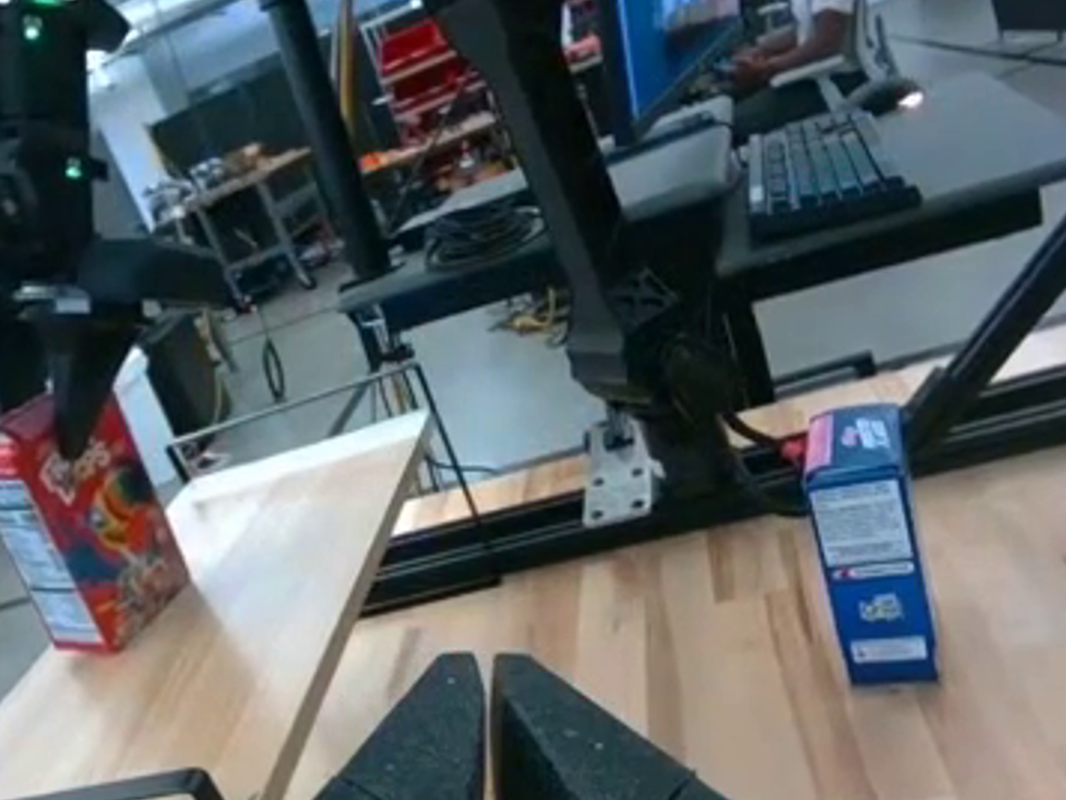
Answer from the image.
Taking its longest dimension, the red box @ (79, 517) measures about 12.9 centimetres.
